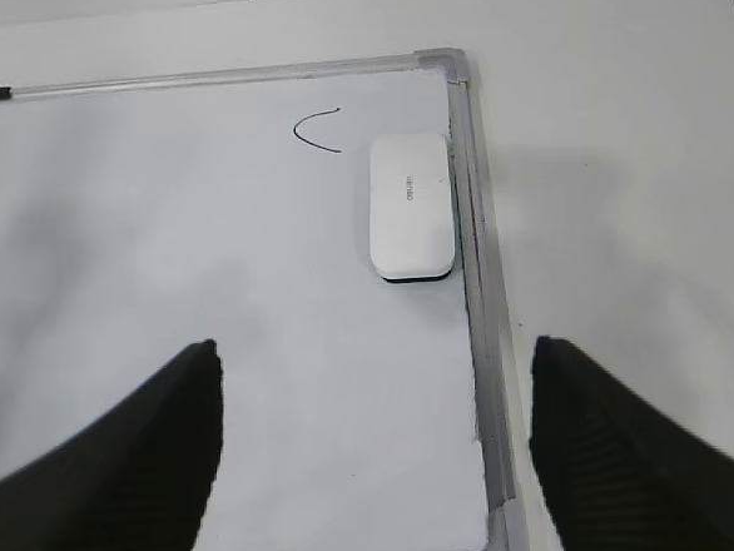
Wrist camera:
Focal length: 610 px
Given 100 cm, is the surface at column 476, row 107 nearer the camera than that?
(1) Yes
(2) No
1
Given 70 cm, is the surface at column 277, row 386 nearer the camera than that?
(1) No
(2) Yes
2
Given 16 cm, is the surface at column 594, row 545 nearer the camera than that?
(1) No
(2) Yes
2
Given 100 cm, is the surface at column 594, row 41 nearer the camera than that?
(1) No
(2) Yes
2
